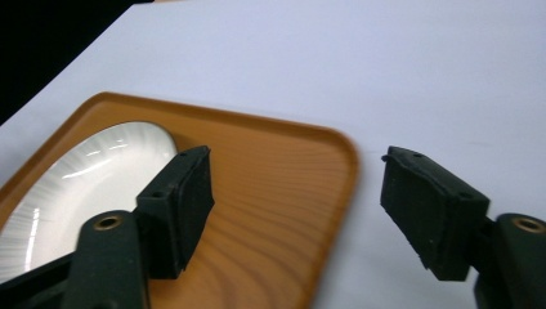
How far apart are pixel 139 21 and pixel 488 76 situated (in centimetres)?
54.2

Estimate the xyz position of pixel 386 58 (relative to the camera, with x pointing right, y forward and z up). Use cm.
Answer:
(10.2, 24.9, 8.5)

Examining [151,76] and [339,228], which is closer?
[339,228]

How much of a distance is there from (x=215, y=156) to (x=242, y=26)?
210mm

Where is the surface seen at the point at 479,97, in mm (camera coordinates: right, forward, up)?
(147, 197, 40)

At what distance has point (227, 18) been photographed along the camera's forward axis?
39.7 cm

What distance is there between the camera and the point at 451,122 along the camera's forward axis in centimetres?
19.3

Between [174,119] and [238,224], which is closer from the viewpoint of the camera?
[238,224]

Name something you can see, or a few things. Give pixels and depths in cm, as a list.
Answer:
- tray [271,193]: 20.7 cm
- plate [97,174]: 27.5 cm

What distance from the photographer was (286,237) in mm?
183

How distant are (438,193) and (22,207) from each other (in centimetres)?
33.3

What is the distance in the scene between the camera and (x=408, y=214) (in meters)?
0.086

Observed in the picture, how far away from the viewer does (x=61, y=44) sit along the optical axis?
72.8 cm

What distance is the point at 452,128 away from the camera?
0.190m

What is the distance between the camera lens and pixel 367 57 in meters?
0.258

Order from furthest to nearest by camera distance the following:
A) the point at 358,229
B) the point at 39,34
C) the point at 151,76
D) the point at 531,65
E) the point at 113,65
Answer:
1. the point at 39,34
2. the point at 113,65
3. the point at 151,76
4. the point at 531,65
5. the point at 358,229

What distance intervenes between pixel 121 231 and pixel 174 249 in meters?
0.014

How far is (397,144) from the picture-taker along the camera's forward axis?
19.8cm
